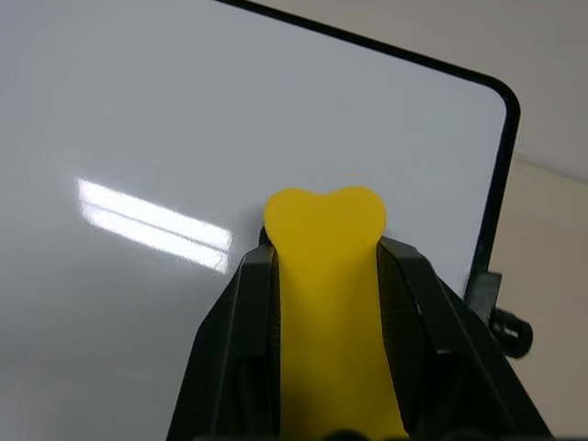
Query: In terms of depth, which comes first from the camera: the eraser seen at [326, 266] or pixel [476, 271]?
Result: the eraser seen at [326, 266]
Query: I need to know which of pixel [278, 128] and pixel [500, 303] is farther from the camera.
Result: pixel [278, 128]
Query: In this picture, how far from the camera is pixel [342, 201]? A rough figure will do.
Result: 103 millimeters
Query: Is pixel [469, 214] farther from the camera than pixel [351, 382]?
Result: yes
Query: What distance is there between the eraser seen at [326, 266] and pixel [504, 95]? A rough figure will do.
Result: 110 millimeters
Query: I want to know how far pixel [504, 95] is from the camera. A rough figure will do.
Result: 144 millimeters
